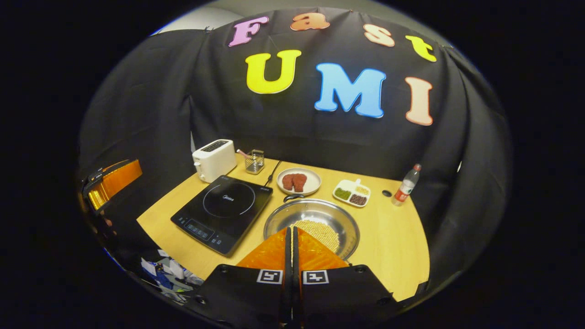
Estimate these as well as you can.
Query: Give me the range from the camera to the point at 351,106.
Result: 24.0 inches, roughly.
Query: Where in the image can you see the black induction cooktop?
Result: 224,205
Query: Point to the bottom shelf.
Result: I can't find the bottom shelf in this picture.
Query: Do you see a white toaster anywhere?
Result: yes
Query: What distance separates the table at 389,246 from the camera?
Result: It's about 13.4 inches away.
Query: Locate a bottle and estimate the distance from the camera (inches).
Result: 404,185, 18.8 inches
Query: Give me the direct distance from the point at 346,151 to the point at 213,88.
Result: It comes to 37.3 inches.
